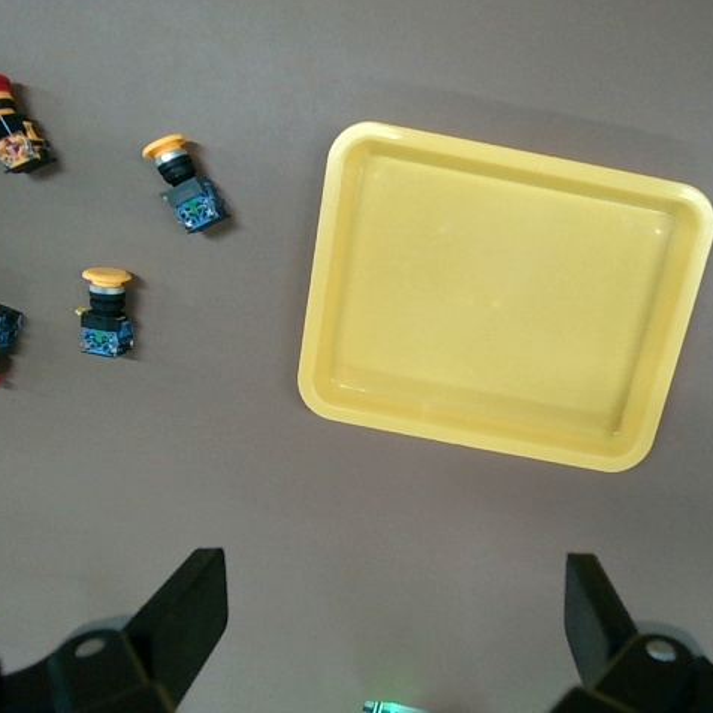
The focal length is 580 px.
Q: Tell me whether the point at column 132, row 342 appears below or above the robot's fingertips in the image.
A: above
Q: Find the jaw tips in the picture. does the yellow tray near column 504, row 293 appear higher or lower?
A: higher
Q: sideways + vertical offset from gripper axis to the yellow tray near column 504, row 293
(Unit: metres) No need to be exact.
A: right by 0.07 metres / up by 0.07 metres
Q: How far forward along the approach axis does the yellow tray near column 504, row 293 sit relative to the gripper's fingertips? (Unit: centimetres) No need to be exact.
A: roughly 38 centimetres
